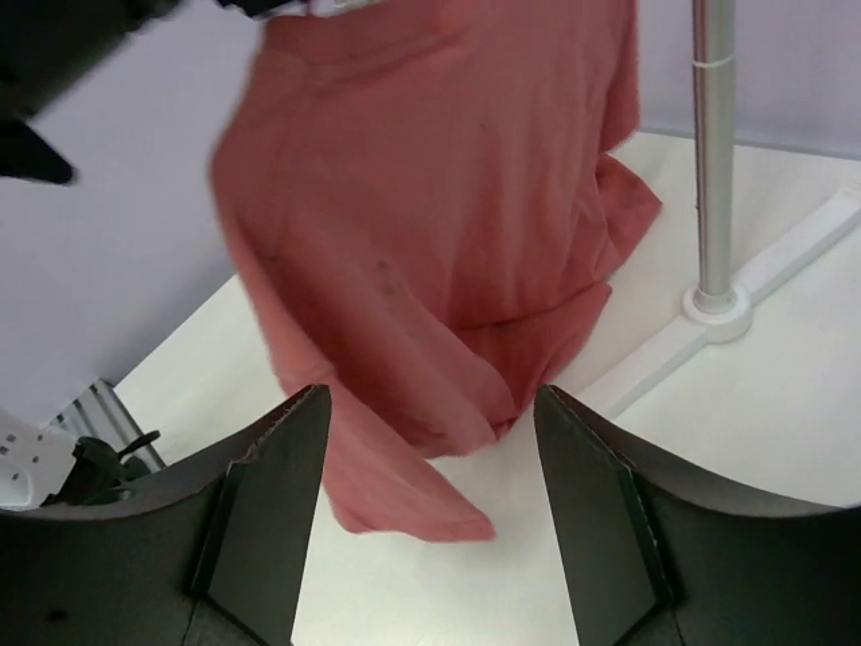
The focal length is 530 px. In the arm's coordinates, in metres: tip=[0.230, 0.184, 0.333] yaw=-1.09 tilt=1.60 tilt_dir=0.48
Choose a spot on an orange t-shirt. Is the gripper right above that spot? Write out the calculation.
Orange t-shirt: pixel (428, 211)
Spot straight below the gripper: (591, 634)
Offset right in the picture ≈ -0.028 m
Offset up in the picture ≈ 0.185 m
Picture right, in the arm's axes = (cos(yaw), sin(yaw)) = (cos(-1.09), sin(-1.09)) = (0.462, -0.887)
Picture up, in the arm's axes = (-sin(yaw), cos(yaw)) = (0.887, 0.462)
Move = offset right × picture right + offset up × picture up = -0.028 × (0.462, -0.887) + 0.185 × (0.887, 0.462) = (0.151, 0.110) m
Target = tip + move = (0.230, 0.184) + (0.151, 0.110) = (0.381, 0.294) m
Distance to move = √(0.151² + 0.110²) = 0.187 m
Lined up (within 0.02 m)? 0.187 ≥ 0.02, so no
